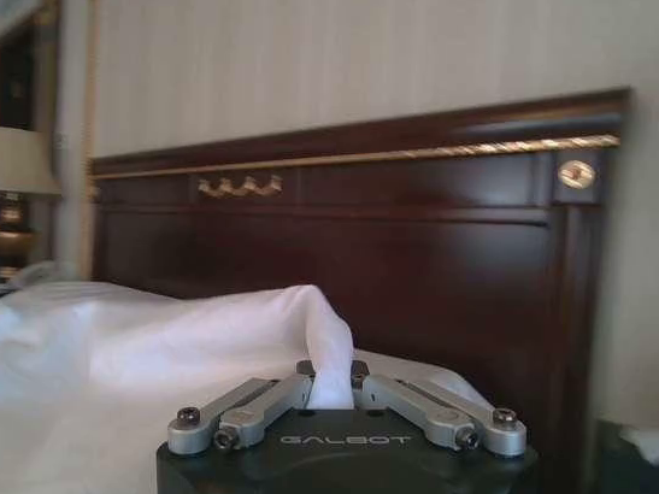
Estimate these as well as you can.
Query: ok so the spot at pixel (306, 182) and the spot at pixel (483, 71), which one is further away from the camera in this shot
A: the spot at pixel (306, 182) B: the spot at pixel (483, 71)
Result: A
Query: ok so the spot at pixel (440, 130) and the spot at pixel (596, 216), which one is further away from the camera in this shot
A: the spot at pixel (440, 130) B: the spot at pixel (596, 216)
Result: A
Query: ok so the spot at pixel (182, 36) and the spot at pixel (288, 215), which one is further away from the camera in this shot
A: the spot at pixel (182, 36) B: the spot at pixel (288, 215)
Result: A
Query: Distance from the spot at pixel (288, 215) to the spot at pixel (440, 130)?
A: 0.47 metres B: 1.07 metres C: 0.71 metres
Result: A
